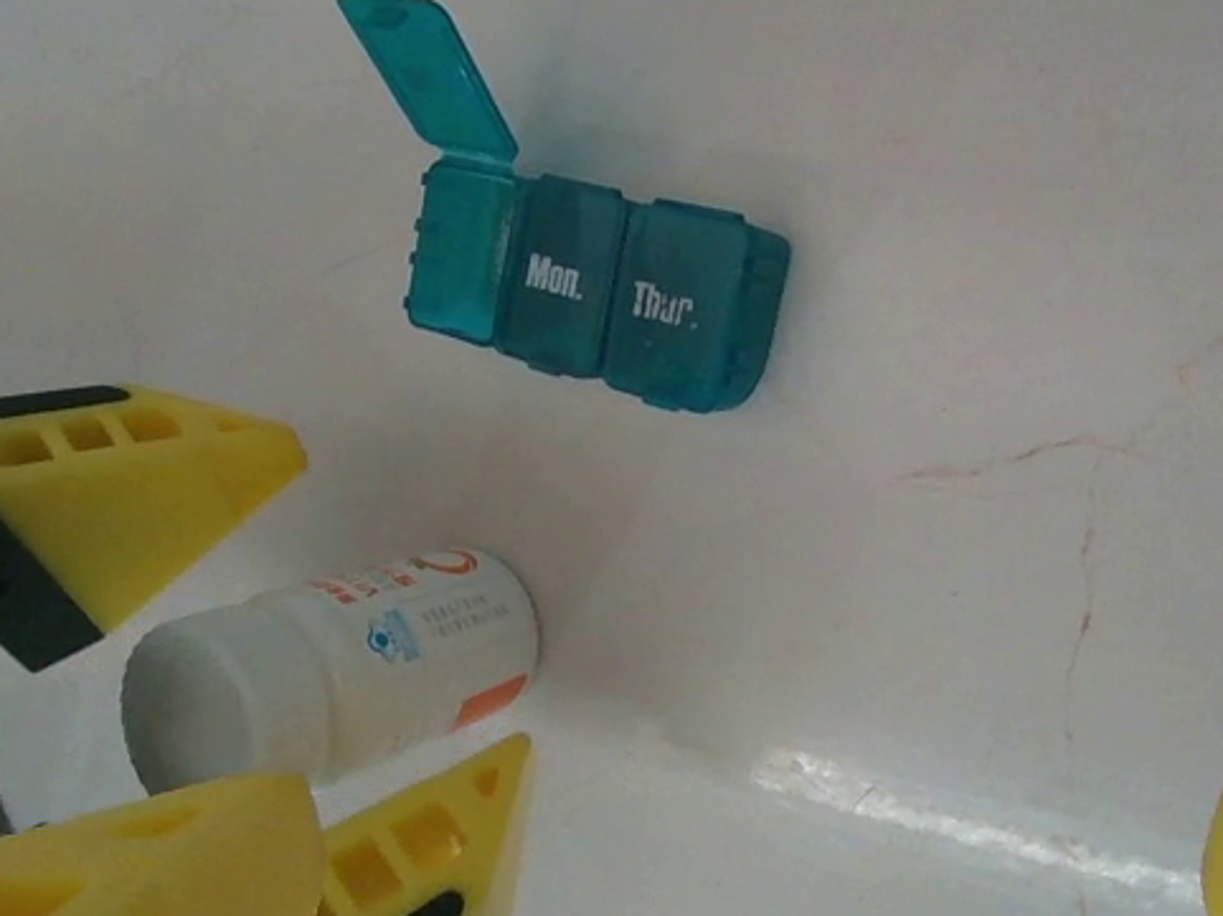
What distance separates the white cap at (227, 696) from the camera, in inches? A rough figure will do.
It's 7 inches away.
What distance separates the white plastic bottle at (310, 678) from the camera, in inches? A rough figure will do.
It's 7 inches away.
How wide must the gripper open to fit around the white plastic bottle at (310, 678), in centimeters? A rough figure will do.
My estimate is 4 centimeters.
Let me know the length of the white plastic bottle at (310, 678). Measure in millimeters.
Looks like 89 millimeters.
